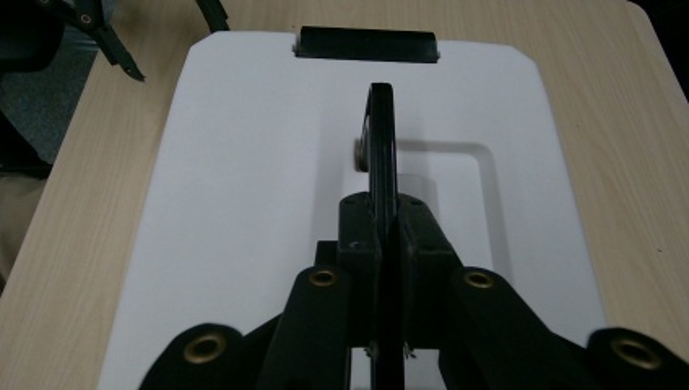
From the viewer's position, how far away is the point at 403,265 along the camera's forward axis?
0.08 metres

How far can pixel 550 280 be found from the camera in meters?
0.14

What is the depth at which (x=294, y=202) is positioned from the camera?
4.79 inches

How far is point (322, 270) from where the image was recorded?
7.1 centimetres

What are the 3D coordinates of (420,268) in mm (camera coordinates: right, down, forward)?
(15, 15, 72)

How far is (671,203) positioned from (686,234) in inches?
1.14

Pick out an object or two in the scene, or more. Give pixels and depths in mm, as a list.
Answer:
- white lid [246, 163]: 131 mm

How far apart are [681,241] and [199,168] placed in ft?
1.28

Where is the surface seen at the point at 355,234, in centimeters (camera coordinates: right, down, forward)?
(0.2, 0.9, 8.0)

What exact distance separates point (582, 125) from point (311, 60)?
0.31m

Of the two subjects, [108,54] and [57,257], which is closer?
[108,54]

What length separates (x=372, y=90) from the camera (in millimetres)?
110

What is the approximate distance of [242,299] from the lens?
10.0 centimetres

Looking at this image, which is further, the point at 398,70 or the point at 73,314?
the point at 73,314

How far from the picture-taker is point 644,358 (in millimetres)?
52

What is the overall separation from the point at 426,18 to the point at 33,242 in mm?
425

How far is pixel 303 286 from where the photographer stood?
66mm

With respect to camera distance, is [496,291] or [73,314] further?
[73,314]
